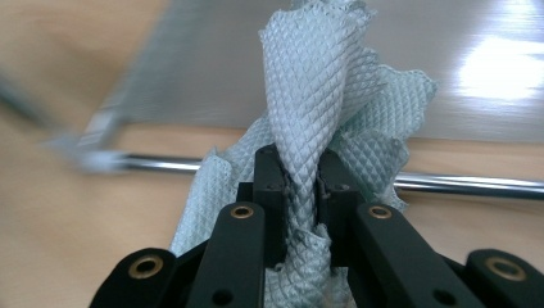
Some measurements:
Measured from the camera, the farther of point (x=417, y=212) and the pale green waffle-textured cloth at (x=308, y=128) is point (x=417, y=212).
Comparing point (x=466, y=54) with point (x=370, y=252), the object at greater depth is point (x=466, y=54).
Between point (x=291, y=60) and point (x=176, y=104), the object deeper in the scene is point (x=176, y=104).
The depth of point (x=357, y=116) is 102 mm.
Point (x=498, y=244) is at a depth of 100 mm.
